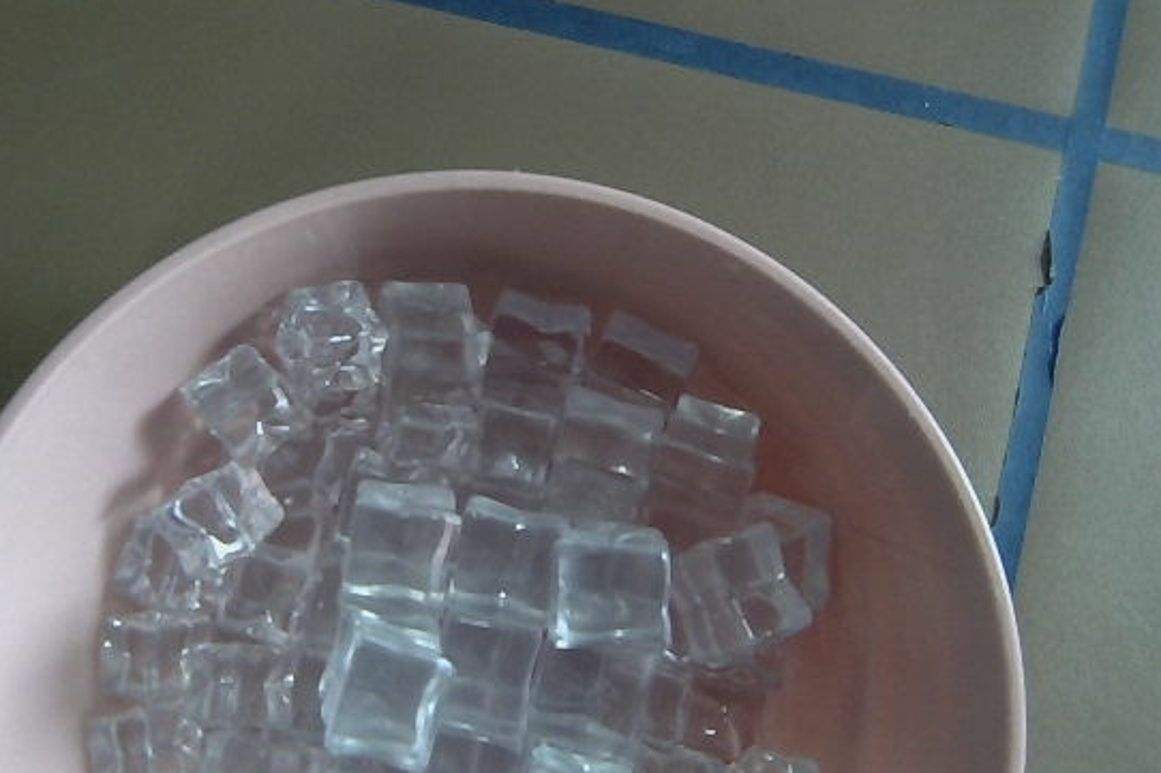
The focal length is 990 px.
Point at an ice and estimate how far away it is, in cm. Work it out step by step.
Pixel: (607, 572)
Edges: (555, 584), (667, 589)
Size in the image = √((667 - 555)² + (589 - 584)²) = 112 px
Actual size ≈ 2.5 cm
Distance from the camera = focal length × actual size / size in the image = 990 × 2.5 / 112 = 22.1 cm
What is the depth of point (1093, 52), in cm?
28.7
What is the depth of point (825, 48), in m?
0.28
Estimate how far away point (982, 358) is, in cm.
28.2
